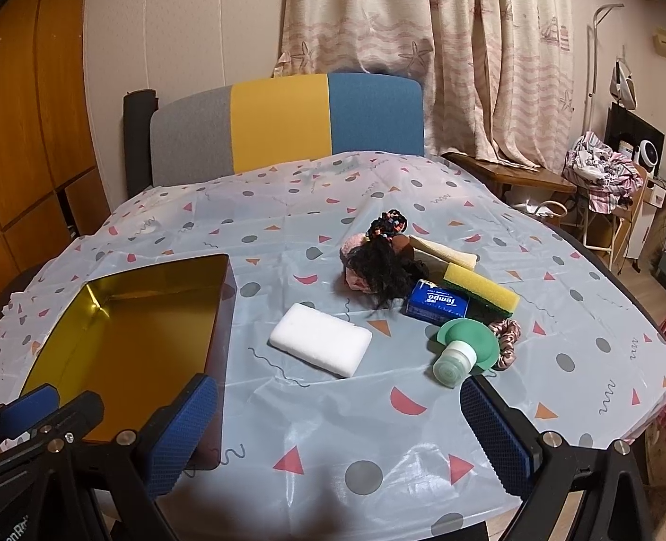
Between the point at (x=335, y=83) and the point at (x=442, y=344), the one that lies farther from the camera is the point at (x=335, y=83).
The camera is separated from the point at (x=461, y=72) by 927 millimetres.
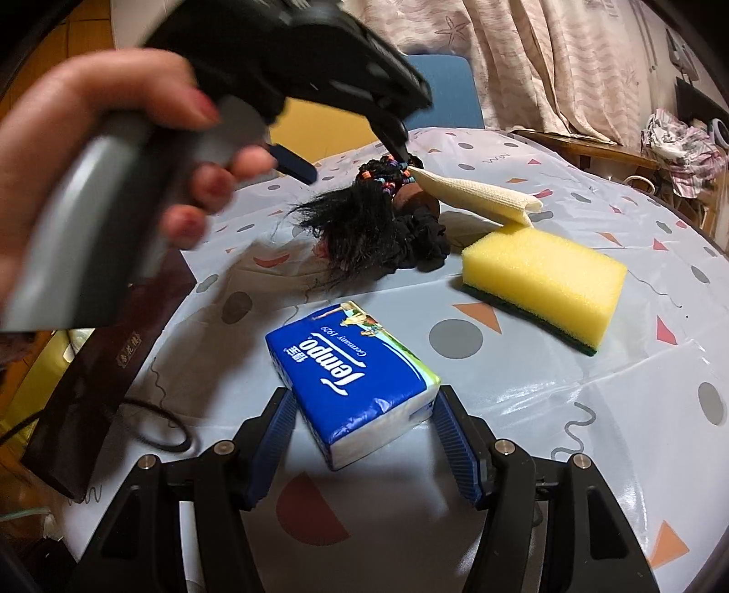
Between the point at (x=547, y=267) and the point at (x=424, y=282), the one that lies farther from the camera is the point at (x=424, y=282).
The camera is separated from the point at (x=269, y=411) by 94 millimetres.
